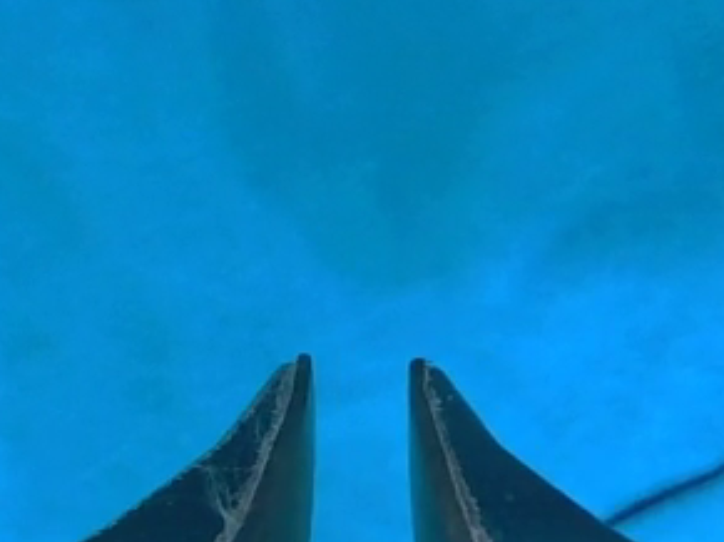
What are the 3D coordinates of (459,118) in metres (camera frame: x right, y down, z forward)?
(0.016, -0.025, 0.159)

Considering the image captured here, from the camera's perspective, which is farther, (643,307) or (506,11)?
(643,307)

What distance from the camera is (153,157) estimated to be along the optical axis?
0.16 metres

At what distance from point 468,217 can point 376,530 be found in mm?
69

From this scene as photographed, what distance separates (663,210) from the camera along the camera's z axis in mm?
166

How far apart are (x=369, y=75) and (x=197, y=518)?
88 millimetres

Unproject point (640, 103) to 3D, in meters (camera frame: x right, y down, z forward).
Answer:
(0.045, -0.027, 0.158)

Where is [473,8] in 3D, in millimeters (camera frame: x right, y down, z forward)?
(18, -41, 152)

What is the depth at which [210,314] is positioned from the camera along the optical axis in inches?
6.92

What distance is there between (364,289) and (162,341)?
38 millimetres

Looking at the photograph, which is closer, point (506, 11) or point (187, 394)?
point (506, 11)

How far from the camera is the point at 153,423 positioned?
0.19 m

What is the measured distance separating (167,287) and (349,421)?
43 mm

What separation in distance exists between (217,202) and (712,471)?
10.9 cm

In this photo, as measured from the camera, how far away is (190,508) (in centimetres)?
9.2

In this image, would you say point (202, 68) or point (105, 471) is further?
point (105, 471)

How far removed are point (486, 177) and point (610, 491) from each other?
7.1cm

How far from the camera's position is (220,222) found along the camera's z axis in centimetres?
16.8

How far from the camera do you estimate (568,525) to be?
8.7 centimetres

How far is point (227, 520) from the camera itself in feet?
0.29

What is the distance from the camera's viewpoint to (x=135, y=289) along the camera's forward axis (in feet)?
0.57
